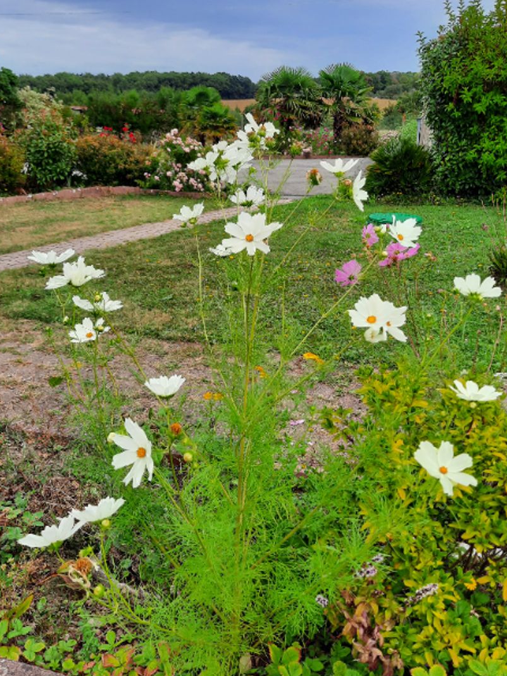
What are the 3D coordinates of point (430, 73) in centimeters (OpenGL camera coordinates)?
(282, 420, -894)

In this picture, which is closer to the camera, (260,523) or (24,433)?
(260,523)

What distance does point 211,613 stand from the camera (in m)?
1.66

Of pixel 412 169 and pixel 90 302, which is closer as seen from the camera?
pixel 90 302

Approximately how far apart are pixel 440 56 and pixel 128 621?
9412mm

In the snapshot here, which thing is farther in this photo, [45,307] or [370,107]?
[370,107]

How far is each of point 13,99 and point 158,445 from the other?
13942mm

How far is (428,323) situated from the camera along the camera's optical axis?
1544 mm

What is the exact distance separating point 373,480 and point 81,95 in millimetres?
29248

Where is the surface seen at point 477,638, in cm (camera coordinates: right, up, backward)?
(54, -72, -139)

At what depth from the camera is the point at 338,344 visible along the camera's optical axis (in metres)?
3.51

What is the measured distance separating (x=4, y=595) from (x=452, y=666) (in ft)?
3.95

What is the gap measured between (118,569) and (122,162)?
32.6 feet

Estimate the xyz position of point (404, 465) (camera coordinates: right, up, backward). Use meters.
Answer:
(0.34, -0.29, -1.29)

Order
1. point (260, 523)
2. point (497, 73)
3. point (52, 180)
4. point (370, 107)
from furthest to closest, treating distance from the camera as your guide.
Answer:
1. point (370, 107)
2. point (52, 180)
3. point (497, 73)
4. point (260, 523)

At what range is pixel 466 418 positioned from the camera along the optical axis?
1480 mm

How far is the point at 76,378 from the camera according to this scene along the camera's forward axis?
10.2 ft

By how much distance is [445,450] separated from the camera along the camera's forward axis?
928 millimetres

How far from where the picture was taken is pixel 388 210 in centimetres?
822

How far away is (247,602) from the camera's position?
4.31 ft

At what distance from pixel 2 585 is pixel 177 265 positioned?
4292 millimetres

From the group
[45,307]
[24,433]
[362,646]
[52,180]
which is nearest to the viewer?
[362,646]

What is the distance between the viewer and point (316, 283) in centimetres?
475
